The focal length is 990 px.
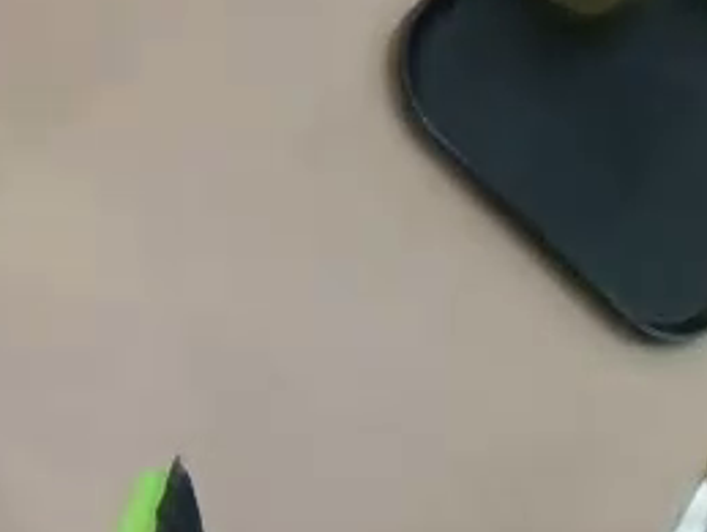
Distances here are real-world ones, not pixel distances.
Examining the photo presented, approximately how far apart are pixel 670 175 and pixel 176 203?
0.30 m

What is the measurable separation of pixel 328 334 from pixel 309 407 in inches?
1.53

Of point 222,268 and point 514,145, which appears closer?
point 222,268

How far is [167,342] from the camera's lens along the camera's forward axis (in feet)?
1.54

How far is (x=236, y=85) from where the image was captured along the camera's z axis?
509 mm

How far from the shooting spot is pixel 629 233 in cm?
57.0

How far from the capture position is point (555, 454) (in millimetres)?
527

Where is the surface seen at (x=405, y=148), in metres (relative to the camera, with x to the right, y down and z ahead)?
(0.028, -0.064, 0.535)

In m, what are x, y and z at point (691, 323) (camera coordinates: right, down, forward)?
(0.200, 0.037, 0.567)

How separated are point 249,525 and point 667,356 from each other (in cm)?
26.5

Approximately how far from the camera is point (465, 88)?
21.75 inches

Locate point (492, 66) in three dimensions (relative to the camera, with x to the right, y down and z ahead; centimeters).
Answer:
(8.0, -11.5, 56.2)

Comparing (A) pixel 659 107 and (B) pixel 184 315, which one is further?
(A) pixel 659 107

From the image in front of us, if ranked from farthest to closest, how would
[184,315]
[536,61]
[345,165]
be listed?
[536,61], [345,165], [184,315]

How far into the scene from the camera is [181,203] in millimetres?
486

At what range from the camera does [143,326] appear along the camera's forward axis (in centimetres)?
46.7

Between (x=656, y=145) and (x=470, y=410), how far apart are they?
0.21m

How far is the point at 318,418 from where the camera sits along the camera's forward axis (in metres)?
0.49

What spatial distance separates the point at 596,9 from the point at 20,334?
0.38m

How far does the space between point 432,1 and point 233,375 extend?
0.778ft

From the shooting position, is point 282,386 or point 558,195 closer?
point 282,386

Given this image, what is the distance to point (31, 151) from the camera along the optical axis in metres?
0.46

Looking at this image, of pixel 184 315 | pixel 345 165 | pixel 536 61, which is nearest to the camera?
pixel 184 315
